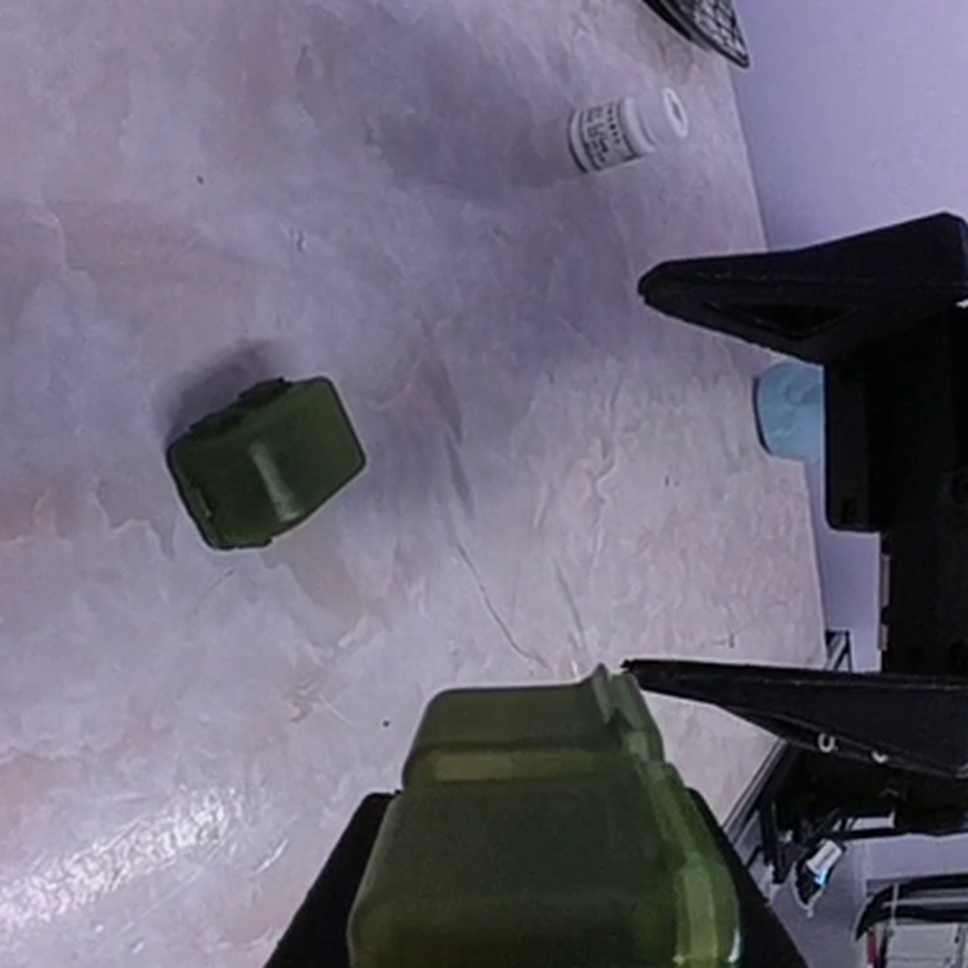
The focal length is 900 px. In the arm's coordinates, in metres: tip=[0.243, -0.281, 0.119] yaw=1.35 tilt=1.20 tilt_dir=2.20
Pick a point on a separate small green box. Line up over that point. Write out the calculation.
Separate small green box: at (265, 461)
Going straight down, the gripper lands at: (35, 748)
Error right in the image ≈ 0.041 m
Error up in the image ≈ 0.065 m
Image right, in the arm's axes = (cos(yaw), sin(yaw)) = (cos(1.35), sin(1.35)) = (0.219, 0.976)
Image up, in the arm's axes = (-sin(yaw), cos(yaw)) = (-0.976, 0.219)
Move = error right * image right + error up * image up = 0.041 * (0.219, 0.976) + 0.065 * (-0.976, 0.219) = (-0.054, 0.054) m
Goal = tip + move = (0.243, -0.281) + (-0.054, 0.054) = (0.189, -0.227) m
Distance to move = sqrt((-0.054)^2 + 0.054^2) = 0.076 m
Lined up already (within 0.02 m)? 0.076 >= 0.02, so no
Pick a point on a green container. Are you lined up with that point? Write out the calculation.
Green container: at (534, 880)
Going straight down, the gripper lands at: (35, 748)
Error right in the image ≈ -0.030 m (measured parallel to the ground, though from here the point appears right of the landing spot)
Error up in the image ≈ 0.002 m
Image right, in the arm's axes = (cos(yaw), sin(yaw)) = (cos(1.35), sin(1.35)) = (0.219, 0.976)
Image up, in the arm's axes = (-sin(yaw), cos(yaw)) = (-0.976, 0.219)
Move = error right * image right + error up * image up = -0.030 * (0.219, 0.976) + 0.002 * (-0.976, 0.219) = (-0.009, -0.029) m
Goal = tip + move = (0.243, -0.281) + (-0.009, -0.029) = (0.234, -0.310) m
Distance to move = sqrt((-0.009)^2 + (-0.029)^2) = 0.030 m
Lined up (within 0.02 m)? 0.030 >= 0.02, so no
